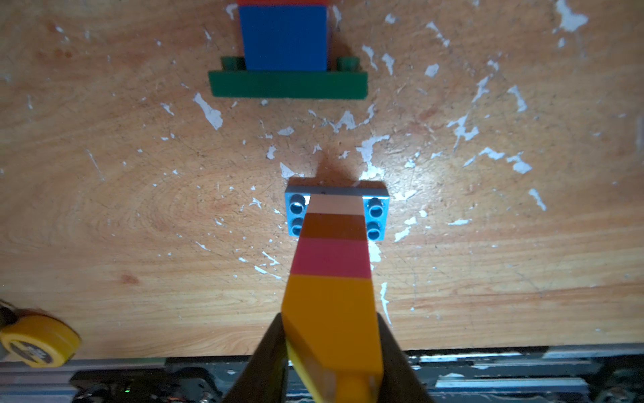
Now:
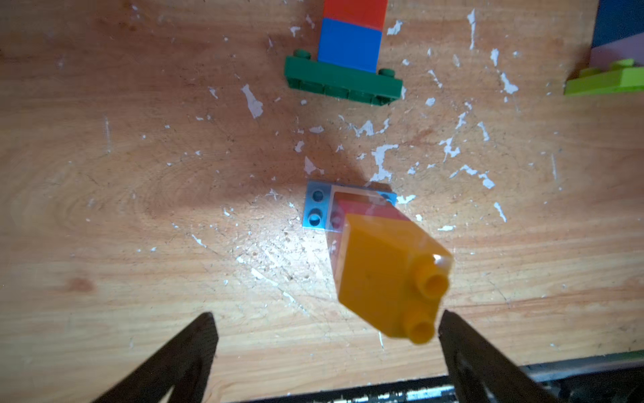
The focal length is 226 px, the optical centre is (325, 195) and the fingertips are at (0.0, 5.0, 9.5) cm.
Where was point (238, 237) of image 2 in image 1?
[235, 242]
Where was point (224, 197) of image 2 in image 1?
[212, 209]
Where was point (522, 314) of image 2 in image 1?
[560, 302]
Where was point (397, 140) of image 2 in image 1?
[387, 130]
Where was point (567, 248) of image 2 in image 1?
[639, 236]
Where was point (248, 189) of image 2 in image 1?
[232, 200]
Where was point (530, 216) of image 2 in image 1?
[585, 202]
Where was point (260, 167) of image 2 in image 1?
[236, 178]
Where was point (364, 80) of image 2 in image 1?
[309, 83]
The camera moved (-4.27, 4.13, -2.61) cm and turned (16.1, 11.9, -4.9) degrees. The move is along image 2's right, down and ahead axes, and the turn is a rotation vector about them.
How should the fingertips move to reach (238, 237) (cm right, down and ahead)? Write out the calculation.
Match in image 1: (235, 242)
Lens distortion: small
Corrected for the turn = (235, 242) rotated by (-16.1, -11.9, 4.9) degrees = (152, 313)
Disparity in x = 152 - 238 = -86 px
Pixels from centre = 152 - 325 = -173 px
Depth = (focal length * move right - pixels from centre * move ahead) / disparity = (226 * (-4.27) - (-173) * (-2.61)) / (-86) = (-965.02 - 451.53) / (-86) = -1416.55 / (-86) = 16.5 cm
Right of the camera ~ -6.3 cm
Down from the camera ~ 2.9 cm
From the fingertips = (right, down, depth) - fingertips = (-6.3, 2.9, 16.5) - (0.0, 5.0, 9.5) = (-6.3, -2.1, 7.0) cm
Would the fingertips close on that exact spot? no
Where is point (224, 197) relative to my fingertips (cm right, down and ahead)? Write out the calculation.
Match in image 1: (212, 209)
Lens distortion: small
Corrected for the turn = (212, 209) rotated by (-16.1, -11.9, 4.9) degrees = (132, 269)
Disparity in x = 132 - 224 = -92 px
Pixels from centre = 132 - 325 = -193 px
Depth = (focal length * move right - pixels from centre * move ahead) / disparity = (226 * (-4.27) - (-193) * (-2.61)) / (-92) = (-965.02 - 503.73) / (-92) = -1468.75 / (-92) = 16.0 cm
Right of the camera = (x - centre x) * depth / focal length = (224 - 325) * 16.0 / 226 = -7.2 cm
Down from the camera = (y - centre y) * depth / focal length = (197 - 195) * 16.0 / 226 = 0.1 cm
From the fingertips = (right, down, depth) - fingertips = (-7.2, 0.1, 16.0) - (0.0, 5.0, 9.5) = (-7.2, -4.9, 6.5) cm
Would the fingertips close on that exact spot? no
